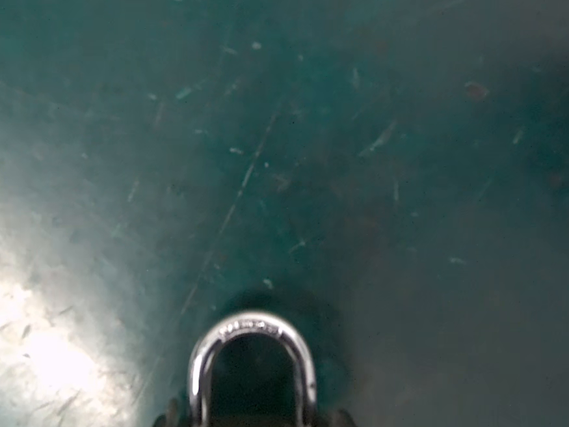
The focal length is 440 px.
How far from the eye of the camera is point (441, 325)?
10.7 cm

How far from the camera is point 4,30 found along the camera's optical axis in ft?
0.283

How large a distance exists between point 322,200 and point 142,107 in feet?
0.145

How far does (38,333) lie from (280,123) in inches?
2.79

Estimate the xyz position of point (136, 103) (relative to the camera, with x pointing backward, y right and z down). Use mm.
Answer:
(-92, -32, -23)

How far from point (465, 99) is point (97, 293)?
92mm

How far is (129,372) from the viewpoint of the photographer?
101 mm

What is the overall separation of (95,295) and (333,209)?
0.057 metres

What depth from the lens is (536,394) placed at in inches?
4.44

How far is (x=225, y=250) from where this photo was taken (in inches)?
3.90

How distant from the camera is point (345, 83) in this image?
3.79 inches

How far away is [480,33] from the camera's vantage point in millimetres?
98

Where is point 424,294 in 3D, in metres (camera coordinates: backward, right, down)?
(-0.106, 0.032, 0.017)

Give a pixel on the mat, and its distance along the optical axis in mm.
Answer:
[10, 13], 86 mm

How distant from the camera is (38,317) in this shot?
9.7 centimetres
